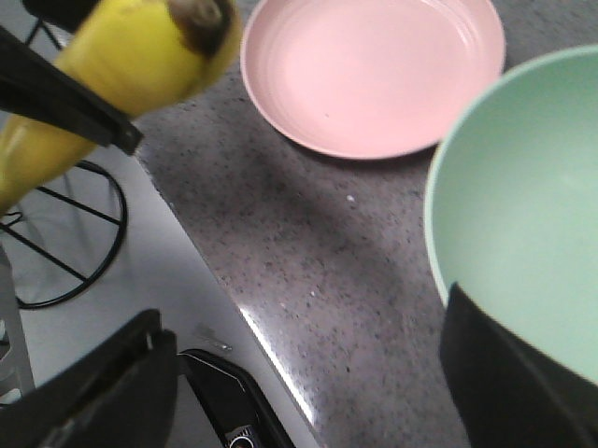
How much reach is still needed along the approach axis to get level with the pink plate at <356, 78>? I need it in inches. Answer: 11 in
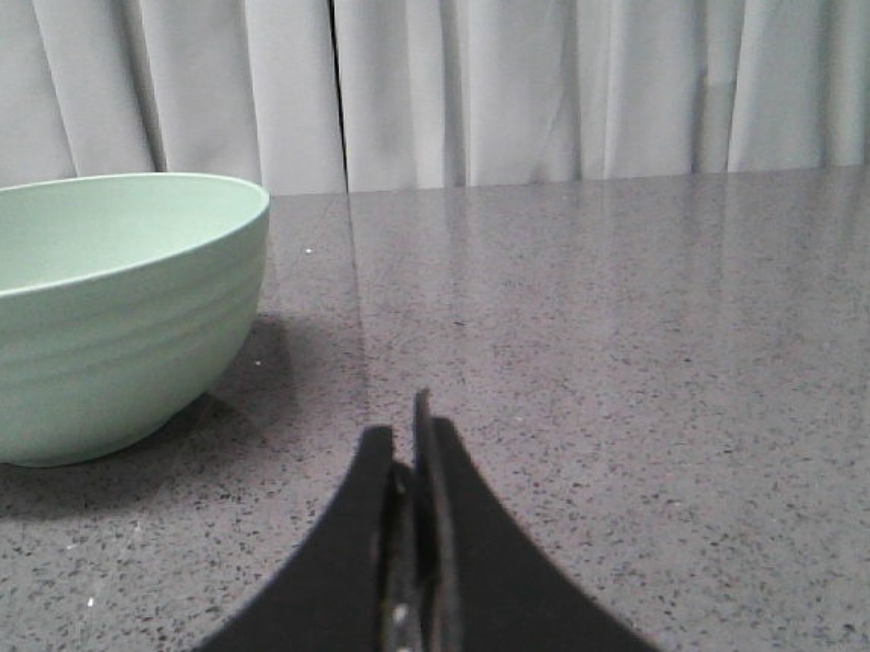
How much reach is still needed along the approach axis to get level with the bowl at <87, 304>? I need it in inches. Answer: 5 in
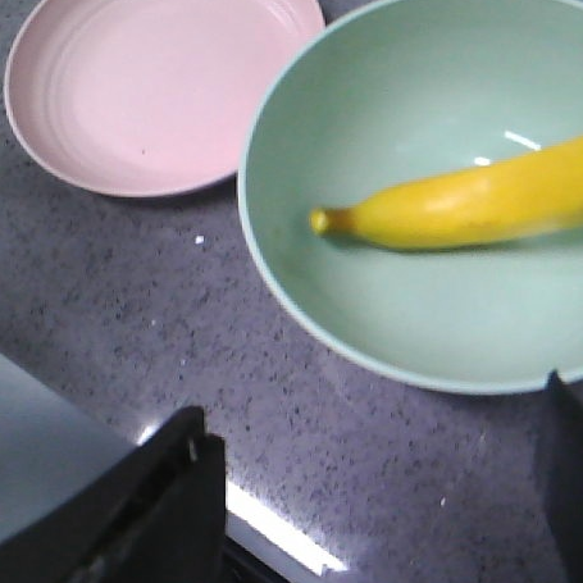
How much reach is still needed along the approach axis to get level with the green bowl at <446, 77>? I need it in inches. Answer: 10 in
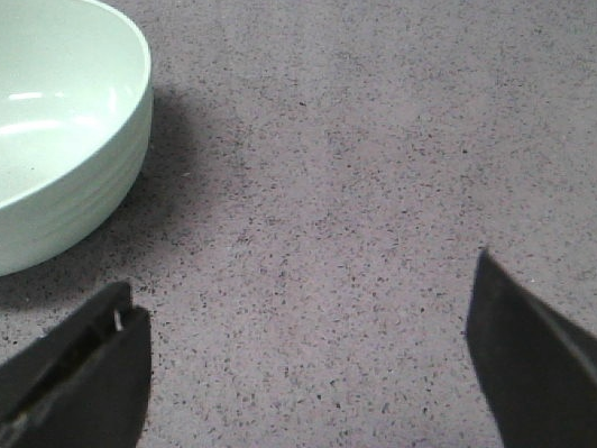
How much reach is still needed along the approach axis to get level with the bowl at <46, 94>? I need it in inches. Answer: 11 in
